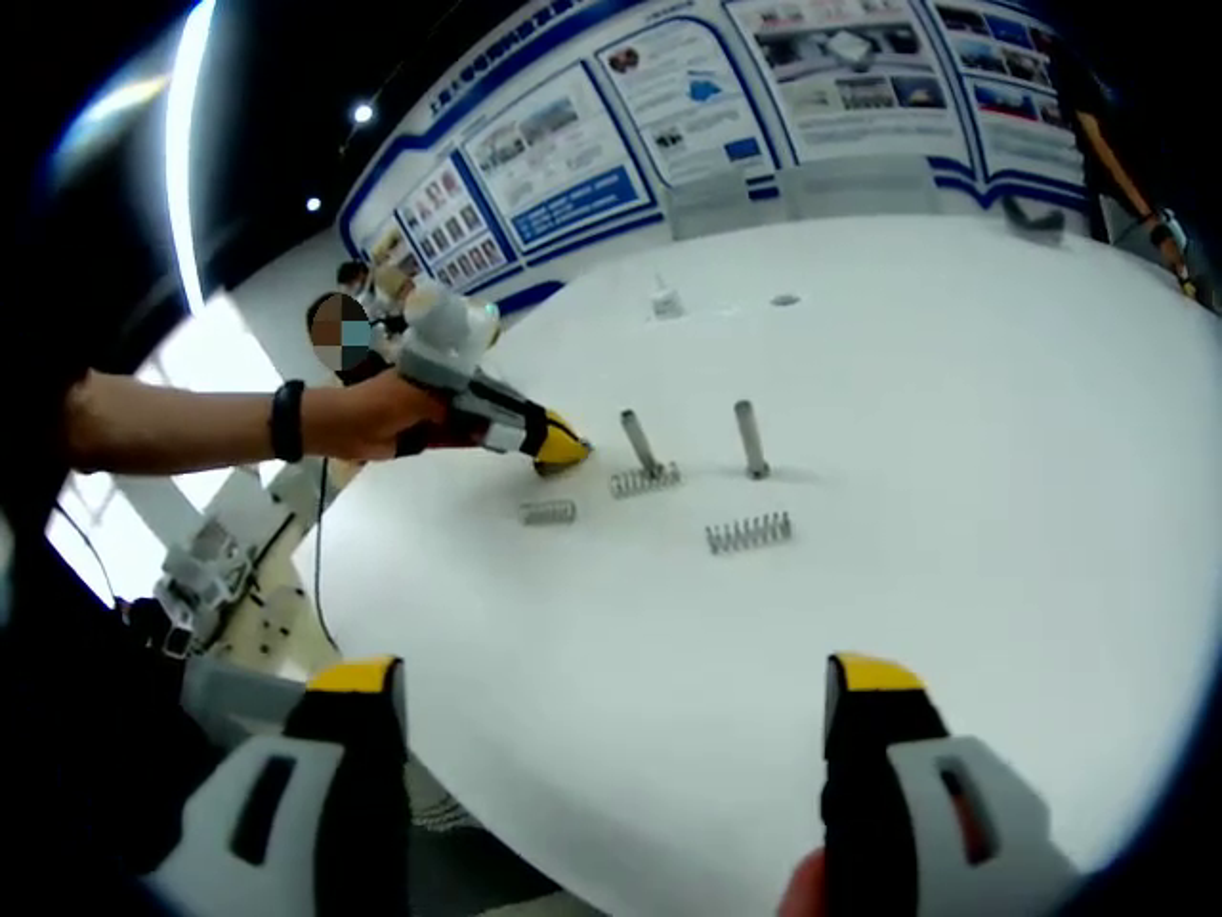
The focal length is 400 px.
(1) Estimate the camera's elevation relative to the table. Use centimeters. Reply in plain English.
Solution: The camera is 19.6 cm above the table.
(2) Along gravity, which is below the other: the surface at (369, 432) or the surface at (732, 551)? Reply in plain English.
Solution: The one that's lower is the surface at (732, 551).
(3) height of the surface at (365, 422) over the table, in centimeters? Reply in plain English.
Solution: Measured up from the table, the surface at (365, 422) is at 14.5 cm.
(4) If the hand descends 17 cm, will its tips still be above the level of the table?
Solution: no
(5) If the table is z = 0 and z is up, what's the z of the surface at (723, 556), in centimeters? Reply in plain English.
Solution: The surface at (723, 556) is 0.0 cm above the table.
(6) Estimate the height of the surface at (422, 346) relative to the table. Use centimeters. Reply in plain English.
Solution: The surface at (422, 346) is 16.5 cm above the table.
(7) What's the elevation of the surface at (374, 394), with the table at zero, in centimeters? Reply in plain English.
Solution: Measured up from the table, the surface at (374, 394) is at 15.7 cm.
